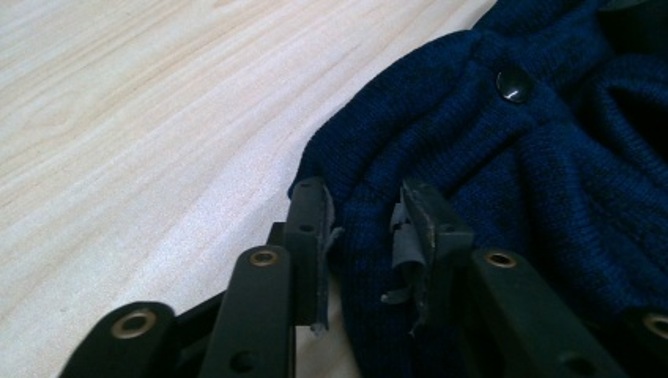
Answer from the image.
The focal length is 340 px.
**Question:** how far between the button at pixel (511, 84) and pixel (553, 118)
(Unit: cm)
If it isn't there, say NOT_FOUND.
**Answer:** approximately 1.5 cm

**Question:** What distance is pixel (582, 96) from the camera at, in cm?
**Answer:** approximately 10.0 cm

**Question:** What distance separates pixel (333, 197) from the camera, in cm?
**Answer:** approximately 8.9 cm

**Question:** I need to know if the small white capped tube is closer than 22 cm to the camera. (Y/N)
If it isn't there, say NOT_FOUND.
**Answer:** NOT_FOUND

